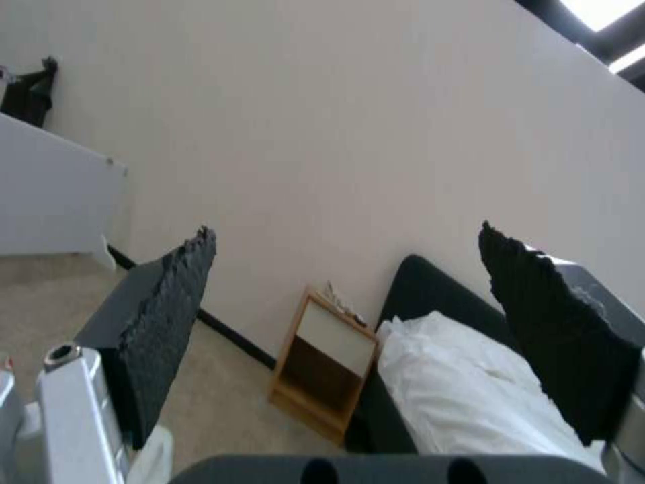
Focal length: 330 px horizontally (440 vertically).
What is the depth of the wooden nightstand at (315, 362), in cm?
158.1
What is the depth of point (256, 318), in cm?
189.1
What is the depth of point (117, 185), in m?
1.752
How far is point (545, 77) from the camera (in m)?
1.910
